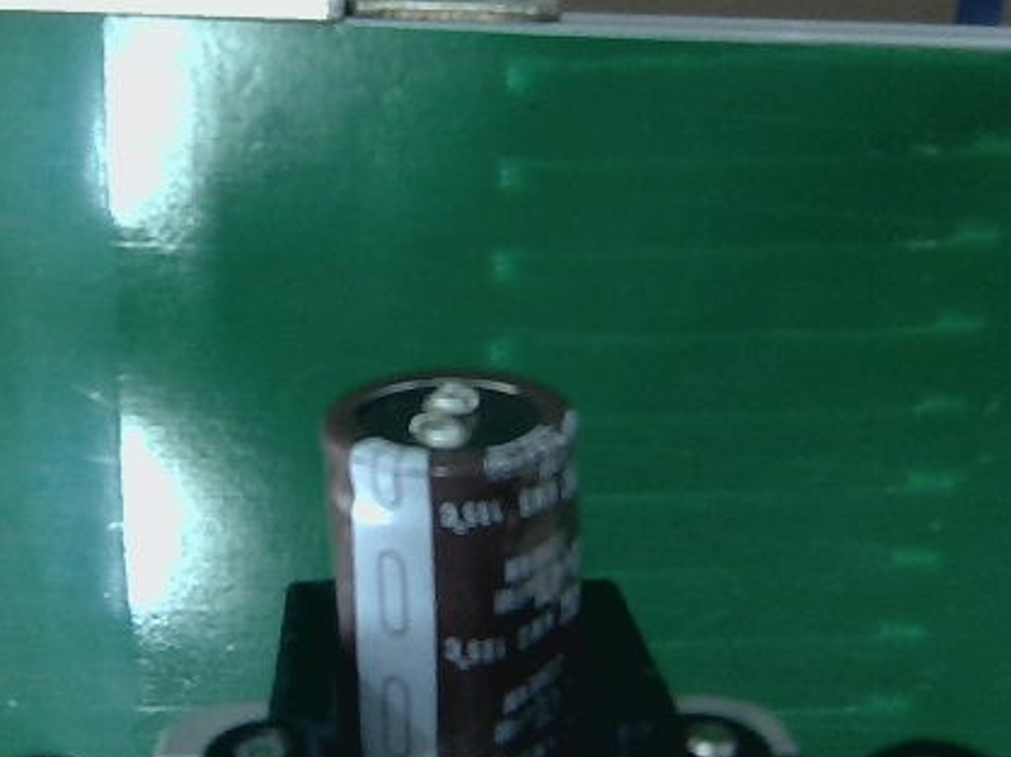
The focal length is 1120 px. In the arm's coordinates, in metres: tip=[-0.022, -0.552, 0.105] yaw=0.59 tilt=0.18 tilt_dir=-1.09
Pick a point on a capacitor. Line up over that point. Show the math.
Capacitor: pixel (448, 463)
Where the gripper would land: (448, 652)
Gap right in the image ≈ -0.002 m
Gap up in the image ≈ 0.041 m
Image right, in the arm's axes = (cos(yaw), sin(yaw)) = (cos(0.59), sin(0.59)) = (0.831, 0.556)
Image up, in the arm's axes = (-sin(yaw), cos(yaw)) = (-0.556, 0.831)
Move = gap right × image right + gap up × image up = -0.002 × (0.831, 0.556) + 0.041 × (-0.556, 0.831) = (-0.024, 0.033) m
New position = tip + move = (-0.022, -0.552) + (-0.024, 0.033) = (-0.046, -0.519) m
Distance to move = √((-0.024)² + 0.033²) = 0.041 m
Already lined up (within 0.02 m)? 0.041 ≥ 0.02, so no
